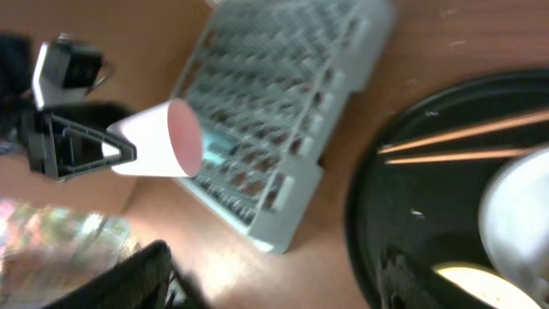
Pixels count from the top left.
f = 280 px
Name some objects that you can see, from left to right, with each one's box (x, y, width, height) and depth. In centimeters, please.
1. gray plastic dish rack: [172, 0, 223, 253]; 55.9 cm
2. light blue plastic object: [202, 126, 33, 39]; 62.3 cm
3. black round tray: [346, 70, 203, 238]; 35.8 cm
4. wooden chopstick: [386, 148, 151, 17]; 33.9 cm
5. white bowl: [479, 148, 70, 159]; 30.1 cm

